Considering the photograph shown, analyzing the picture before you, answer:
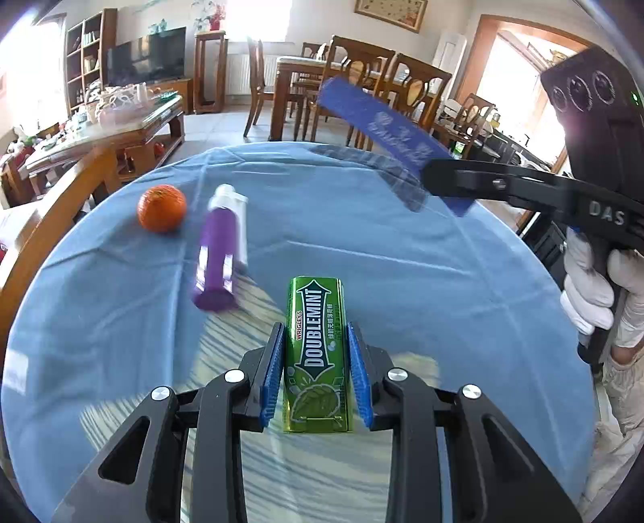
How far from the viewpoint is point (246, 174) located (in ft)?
0.71

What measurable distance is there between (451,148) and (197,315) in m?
3.35

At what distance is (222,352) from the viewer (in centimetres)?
11.7

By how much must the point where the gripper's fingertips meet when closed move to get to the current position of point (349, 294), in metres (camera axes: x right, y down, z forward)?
(0.020, -0.020, 0.023)

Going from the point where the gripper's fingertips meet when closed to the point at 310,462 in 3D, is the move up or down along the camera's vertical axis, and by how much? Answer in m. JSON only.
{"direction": "down", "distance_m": 0.052}

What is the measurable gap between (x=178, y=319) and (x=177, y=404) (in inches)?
2.94

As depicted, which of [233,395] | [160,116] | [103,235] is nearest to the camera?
[233,395]

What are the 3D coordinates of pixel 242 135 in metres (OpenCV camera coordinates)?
(-0.670, -1.206, 1.937)

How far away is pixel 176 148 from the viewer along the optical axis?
165.6 cm

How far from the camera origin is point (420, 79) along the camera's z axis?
47.96 inches

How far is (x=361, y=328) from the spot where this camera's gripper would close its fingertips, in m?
0.03

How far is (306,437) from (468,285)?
166mm

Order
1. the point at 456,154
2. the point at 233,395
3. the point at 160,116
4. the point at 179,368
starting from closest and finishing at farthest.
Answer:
the point at 233,395 → the point at 179,368 → the point at 160,116 → the point at 456,154

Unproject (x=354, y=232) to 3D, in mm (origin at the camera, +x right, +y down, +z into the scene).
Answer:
(29, -29, 192)

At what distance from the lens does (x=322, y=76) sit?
50.89 inches

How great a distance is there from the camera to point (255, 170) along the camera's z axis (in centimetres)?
22.3

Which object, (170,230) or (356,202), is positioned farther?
(356,202)

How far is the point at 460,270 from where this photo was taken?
188 mm

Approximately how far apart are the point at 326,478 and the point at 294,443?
0.93 inches

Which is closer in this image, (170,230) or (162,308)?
(162,308)

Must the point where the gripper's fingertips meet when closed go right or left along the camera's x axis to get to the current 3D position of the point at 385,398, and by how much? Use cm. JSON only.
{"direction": "right", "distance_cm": 2.1}

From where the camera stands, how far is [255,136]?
192.6 centimetres

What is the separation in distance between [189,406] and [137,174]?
177.0 cm

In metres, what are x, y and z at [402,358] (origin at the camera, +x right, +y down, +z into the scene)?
(0.049, 0.050, 0.131)

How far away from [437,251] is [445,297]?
48 mm

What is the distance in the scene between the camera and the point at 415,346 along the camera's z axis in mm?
137

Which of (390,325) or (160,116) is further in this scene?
(160,116)
